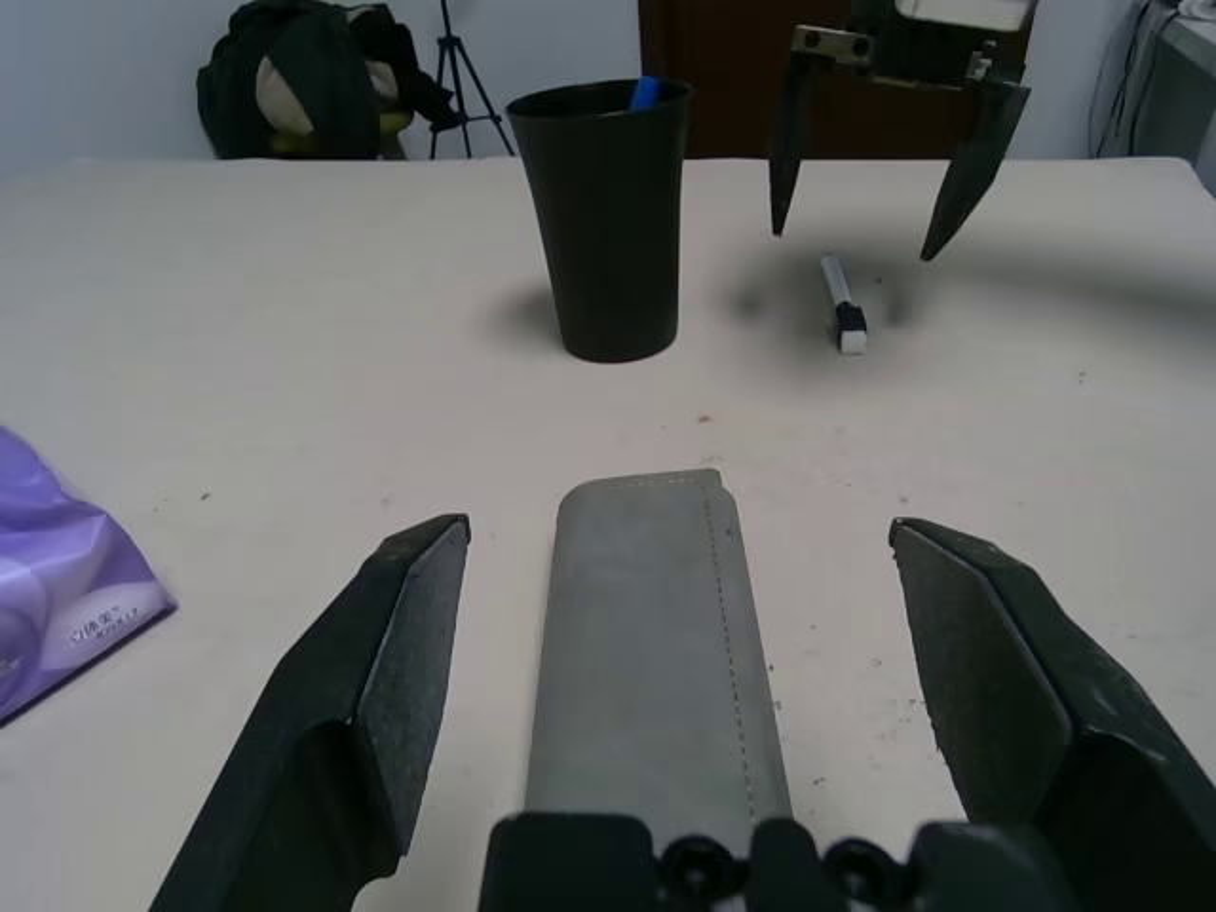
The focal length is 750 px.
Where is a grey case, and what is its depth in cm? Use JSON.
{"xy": [656, 722], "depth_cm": 16.9}
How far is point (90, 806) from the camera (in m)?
0.195
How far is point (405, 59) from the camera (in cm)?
146.4
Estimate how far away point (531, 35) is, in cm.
191.1
